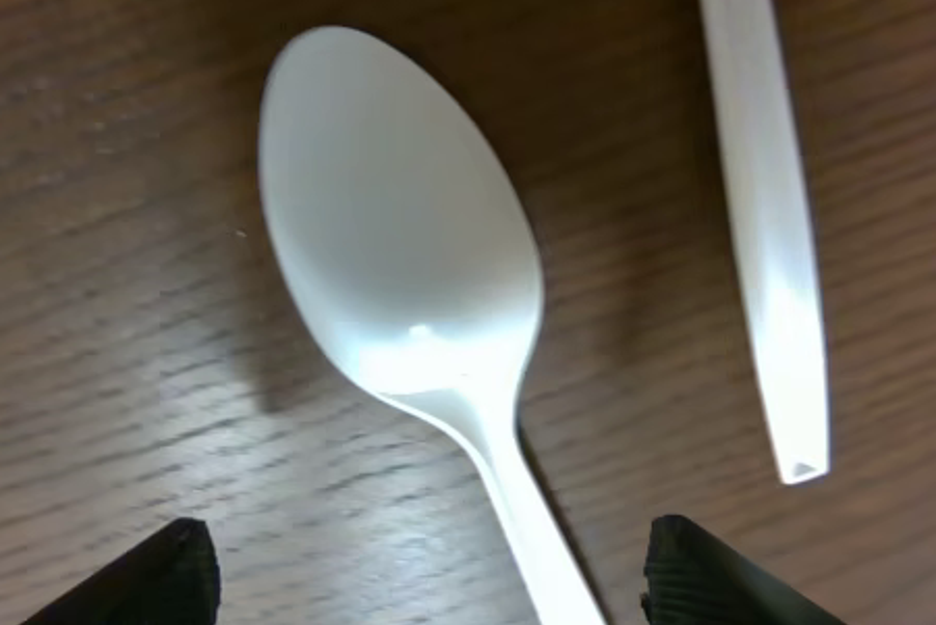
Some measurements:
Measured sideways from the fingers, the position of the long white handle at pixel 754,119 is 5 cm to the right.
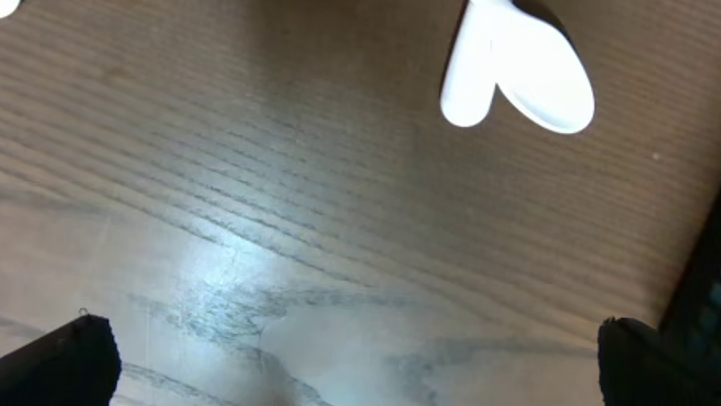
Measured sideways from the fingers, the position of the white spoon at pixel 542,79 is 8 cm to the right.
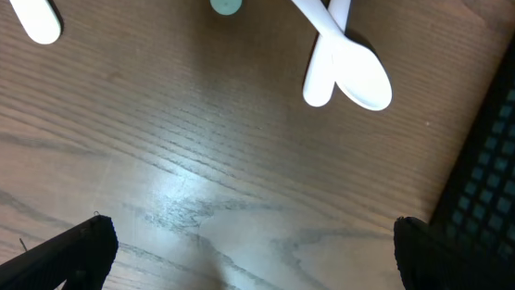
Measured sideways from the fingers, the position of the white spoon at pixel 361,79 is 8 cm to the right.
